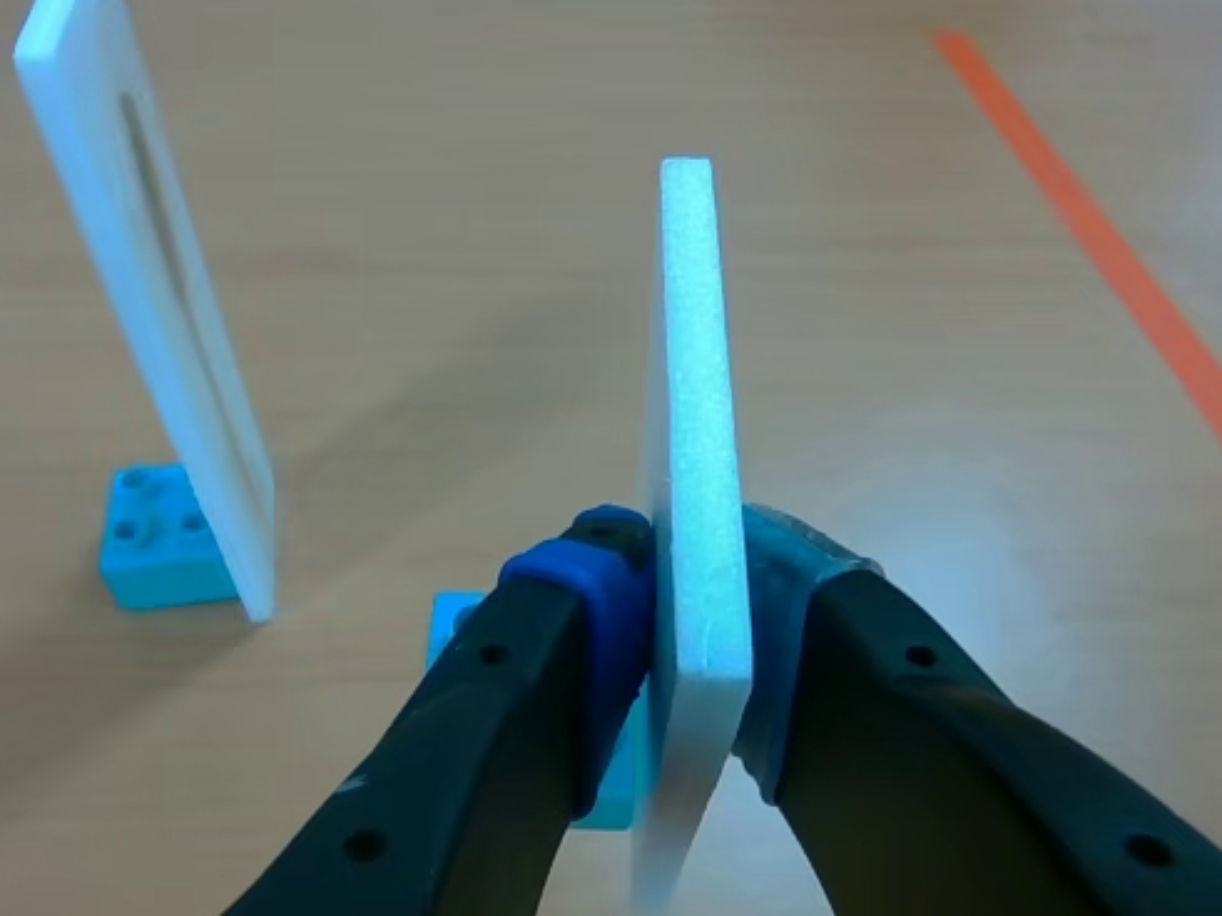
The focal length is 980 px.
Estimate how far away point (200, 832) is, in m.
0.21
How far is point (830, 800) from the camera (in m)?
0.10
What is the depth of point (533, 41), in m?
0.43
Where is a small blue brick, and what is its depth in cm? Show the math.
Position in the image: (163, 561)
Edges: (154, 466), (172, 607)
Size in pixels = sqrt((172 - 154)^2 + (607 - 466)^2) = 142 px
Physical size: about 3.5 cm
Distance = focal length * physical size / size in pixels = 980 * 3.5 / 142 = 24.2 cm
